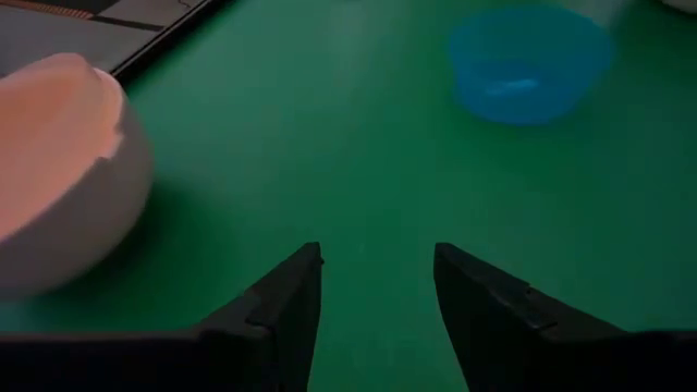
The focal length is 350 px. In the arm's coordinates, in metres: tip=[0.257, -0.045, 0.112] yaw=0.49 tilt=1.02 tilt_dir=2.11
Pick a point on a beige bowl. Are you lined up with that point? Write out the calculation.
Beige bowl: at (54, 173)
Going straight down, the gripper lands at: (389, 363)
Offset right in the picture ~ -0.192 m
Offset up in the picture ~ 0.090 m
Picture right, in the arm's axes = (cos(yaw), sin(yaw)) = (cos(0.49), sin(0.49)) = (0.882, 0.471)
Picture up, in the arm's axes = (-sin(yaw), cos(yaw)) = (-0.471, 0.882)
Move = offset right * picture right + offset up * picture up = -0.192 * (0.882, 0.471) + 0.090 * (-0.471, 0.882) = (-0.212, -0.011) m
Target = tip + move = (0.257, -0.045) + (-0.212, -0.011) = (0.045, -0.056) m
Distance to move = sqrt((-0.212)**2 + (-0.011)**2) = 0.212 m
Lined up (within 0.02 m)? 0.212 >= 0.02, so no
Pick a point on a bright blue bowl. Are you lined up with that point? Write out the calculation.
Bright blue bowl: at (530, 63)
Going straight down, the gripper lands at: (389, 363)
Offset right in the picture ~ 0.151 m
Offset up in the picture ~ 0.251 m
Picture right, in the arm's axes = (cos(yaw), sin(yaw)) = (cos(0.49), sin(0.49)) = (0.882, 0.471)
Picture up, in the arm's axes = (-sin(yaw), cos(yaw)) = (-0.471, 0.882)
Move = offset right * picture right + offset up * picture up = 0.151 * (0.882, 0.471) + 0.251 * (-0.471, 0.882) = (0.015, 0.293) m
Target = tip + move = (0.257, -0.045) + (0.015, 0.293) = (0.272, 0.248) m
Distance to move = sqrt(0.015**2 + 0.293**2) = 0.293 m
Lined up (within 0.02 m)? 0.293 >= 0.02, so no
